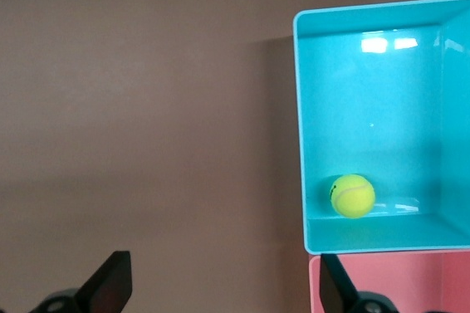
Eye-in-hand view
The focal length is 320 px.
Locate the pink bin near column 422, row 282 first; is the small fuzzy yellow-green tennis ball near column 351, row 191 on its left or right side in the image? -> Left
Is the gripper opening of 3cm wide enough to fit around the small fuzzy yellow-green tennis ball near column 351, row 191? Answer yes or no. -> No
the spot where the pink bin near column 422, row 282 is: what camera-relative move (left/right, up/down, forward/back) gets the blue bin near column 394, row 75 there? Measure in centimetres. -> Right by 6.9cm, down by 33.7cm, forward by 4.6cm
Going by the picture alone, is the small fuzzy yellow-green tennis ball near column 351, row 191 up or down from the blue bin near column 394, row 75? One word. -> Down
